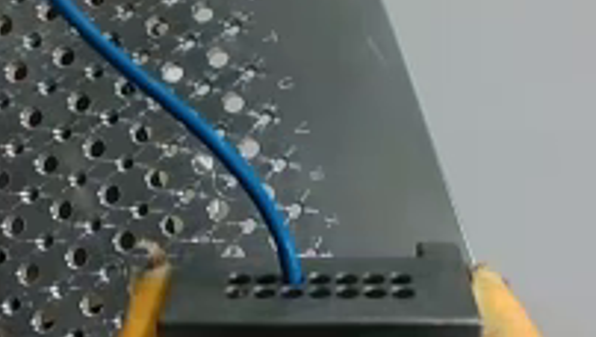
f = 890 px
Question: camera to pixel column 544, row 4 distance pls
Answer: about 0.38 metres

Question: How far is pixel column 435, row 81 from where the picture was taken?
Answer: about 0.37 metres

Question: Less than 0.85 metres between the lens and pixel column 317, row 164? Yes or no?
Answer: yes

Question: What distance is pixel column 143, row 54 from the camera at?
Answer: about 0.37 metres

